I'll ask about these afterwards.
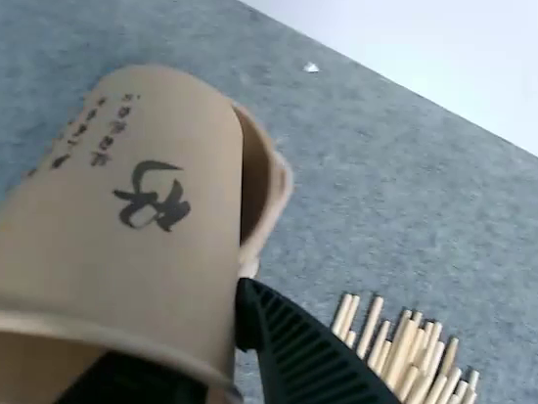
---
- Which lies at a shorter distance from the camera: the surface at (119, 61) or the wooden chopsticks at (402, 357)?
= wooden chopsticks at (402, 357)
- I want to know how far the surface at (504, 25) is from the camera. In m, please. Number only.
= 0.328
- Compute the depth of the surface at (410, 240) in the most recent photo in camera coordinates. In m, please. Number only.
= 0.363
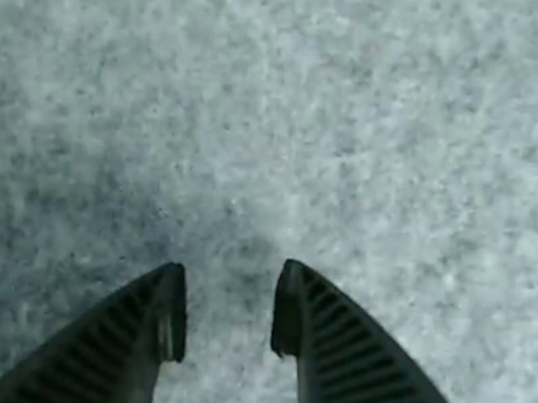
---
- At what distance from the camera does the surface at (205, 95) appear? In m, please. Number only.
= 0.130
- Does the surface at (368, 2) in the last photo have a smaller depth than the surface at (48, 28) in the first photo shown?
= yes
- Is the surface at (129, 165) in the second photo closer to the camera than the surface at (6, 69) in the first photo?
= yes
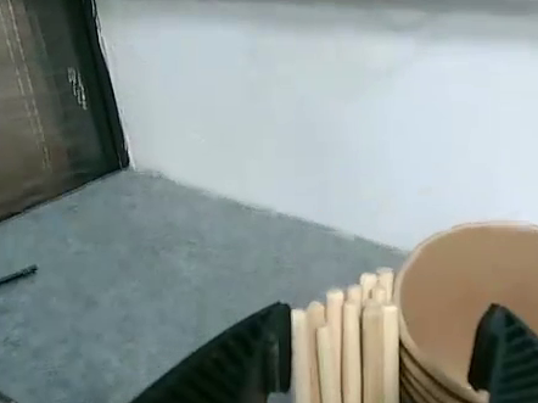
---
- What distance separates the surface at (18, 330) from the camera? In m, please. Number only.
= 0.427
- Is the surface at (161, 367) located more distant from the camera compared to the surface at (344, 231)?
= no
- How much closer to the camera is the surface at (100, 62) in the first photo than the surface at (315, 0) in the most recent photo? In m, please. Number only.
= 0.083
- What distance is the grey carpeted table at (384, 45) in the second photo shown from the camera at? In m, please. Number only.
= 0.135
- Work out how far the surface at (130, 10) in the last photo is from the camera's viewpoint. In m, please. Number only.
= 0.612
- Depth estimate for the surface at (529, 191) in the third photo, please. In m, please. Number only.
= 0.404
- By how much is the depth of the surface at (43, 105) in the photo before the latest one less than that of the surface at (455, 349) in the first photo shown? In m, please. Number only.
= 0.212
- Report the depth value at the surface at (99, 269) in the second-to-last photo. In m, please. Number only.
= 0.129
